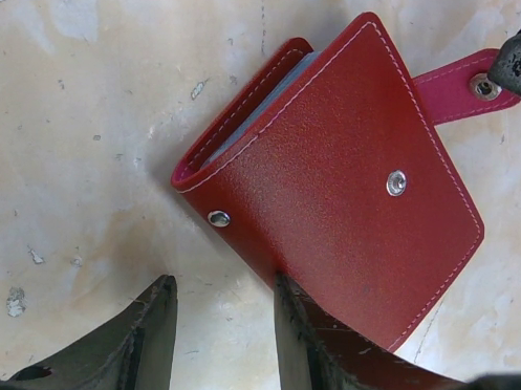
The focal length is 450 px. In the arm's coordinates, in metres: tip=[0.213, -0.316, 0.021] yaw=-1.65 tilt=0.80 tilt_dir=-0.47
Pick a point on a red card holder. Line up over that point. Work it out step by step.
Red card holder: at (374, 248)
Spot straight below the gripper: (212, 278)
Gap right in the picture ≈ 0.052 m
Gap up in the picture ≈ 0.011 m
Picture right, in the arm's axes = (cos(yaw), sin(yaw)) = (cos(-1.65), sin(-1.65)) = (-0.079, -0.997)
Picture up, in the arm's axes = (-sin(yaw), cos(yaw)) = (0.997, -0.079)
Move = gap right × picture right + gap up × picture up = 0.052 × (-0.079, -0.997) + 0.011 × (0.997, -0.079) = (0.007, -0.053) m
New position = tip + move = (0.213, -0.316) + (0.007, -0.053) = (0.220, -0.369) m
Distance to move = √(0.007² + (-0.053)²) = 0.053 m
Lined up already (within 0.02 m)? 0.053 ≥ 0.02, so no
